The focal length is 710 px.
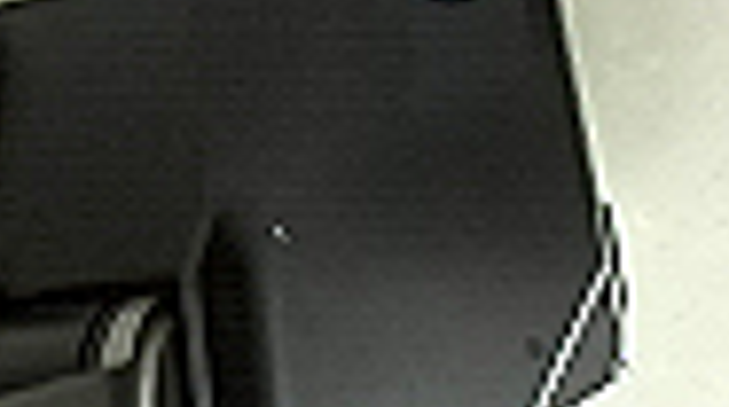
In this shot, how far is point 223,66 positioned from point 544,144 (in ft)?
0.65

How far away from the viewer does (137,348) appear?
341mm

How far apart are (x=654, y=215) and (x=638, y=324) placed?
97 mm

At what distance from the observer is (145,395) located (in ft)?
1.10

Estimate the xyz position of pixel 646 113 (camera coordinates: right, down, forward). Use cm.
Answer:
(25.0, -8.1, 66.8)

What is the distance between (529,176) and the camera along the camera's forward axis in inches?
16.19

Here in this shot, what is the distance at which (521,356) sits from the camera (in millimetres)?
396

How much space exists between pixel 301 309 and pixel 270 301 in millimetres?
19

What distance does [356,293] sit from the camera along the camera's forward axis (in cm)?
40.8

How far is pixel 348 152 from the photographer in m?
0.42

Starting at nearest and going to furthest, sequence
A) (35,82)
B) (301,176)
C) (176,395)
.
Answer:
1. (176,395)
2. (301,176)
3. (35,82)

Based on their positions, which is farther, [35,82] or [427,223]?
[35,82]

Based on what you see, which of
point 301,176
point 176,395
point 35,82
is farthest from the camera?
point 35,82

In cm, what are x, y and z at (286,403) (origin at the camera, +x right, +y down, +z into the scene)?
(-4.5, 11.3, 39.9)

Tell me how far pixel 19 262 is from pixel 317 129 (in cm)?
23.9

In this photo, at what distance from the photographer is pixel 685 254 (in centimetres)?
65.2

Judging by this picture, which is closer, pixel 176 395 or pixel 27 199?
pixel 176 395

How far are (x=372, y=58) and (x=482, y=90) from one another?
67 millimetres

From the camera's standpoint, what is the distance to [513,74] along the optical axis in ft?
1.37

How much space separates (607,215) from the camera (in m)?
0.41

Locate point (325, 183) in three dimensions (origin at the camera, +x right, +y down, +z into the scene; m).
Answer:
(-0.024, -0.012, 0.420)

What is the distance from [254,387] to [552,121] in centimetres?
22.6

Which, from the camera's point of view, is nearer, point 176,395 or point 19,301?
point 176,395
